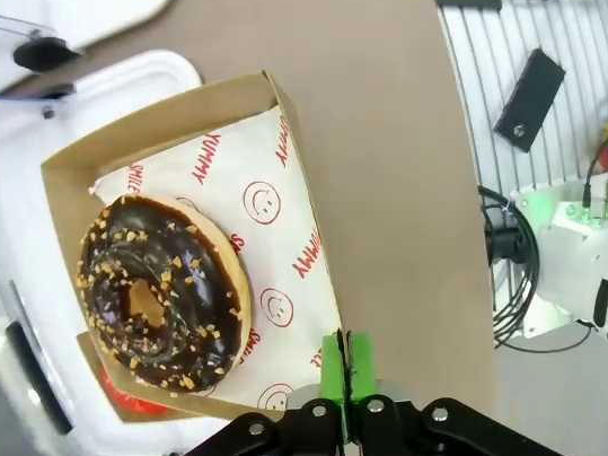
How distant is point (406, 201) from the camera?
1.329 feet

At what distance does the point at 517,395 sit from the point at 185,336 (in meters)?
1.08

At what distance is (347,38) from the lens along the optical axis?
1.214 ft

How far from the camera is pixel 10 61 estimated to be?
363 millimetres

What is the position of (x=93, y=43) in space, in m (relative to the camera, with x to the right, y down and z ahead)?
(-0.224, -0.198, 0.365)

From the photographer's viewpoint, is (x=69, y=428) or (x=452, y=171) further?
(x=452, y=171)

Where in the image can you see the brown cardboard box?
[170,121]

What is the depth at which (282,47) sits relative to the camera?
37.2 cm

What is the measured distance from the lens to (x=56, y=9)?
35.1 centimetres

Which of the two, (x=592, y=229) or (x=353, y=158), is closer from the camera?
(x=353, y=158)

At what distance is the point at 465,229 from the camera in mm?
411

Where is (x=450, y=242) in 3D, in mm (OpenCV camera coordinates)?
(155, 14, 414)

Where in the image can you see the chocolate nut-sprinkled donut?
[162,295]

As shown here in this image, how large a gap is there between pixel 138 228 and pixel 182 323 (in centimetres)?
4.2

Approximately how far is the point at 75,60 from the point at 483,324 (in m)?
0.55

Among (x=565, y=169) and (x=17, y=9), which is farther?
(x=565, y=169)

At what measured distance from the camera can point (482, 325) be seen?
0.43m

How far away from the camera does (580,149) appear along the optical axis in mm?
528

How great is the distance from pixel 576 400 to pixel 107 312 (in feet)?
4.31
